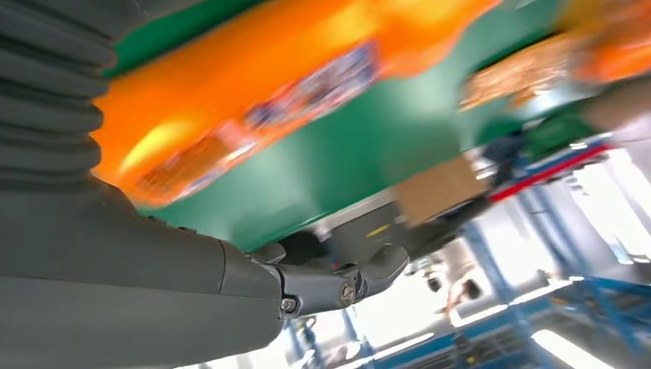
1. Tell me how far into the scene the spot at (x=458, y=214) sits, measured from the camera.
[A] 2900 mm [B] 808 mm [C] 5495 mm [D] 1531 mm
[B]
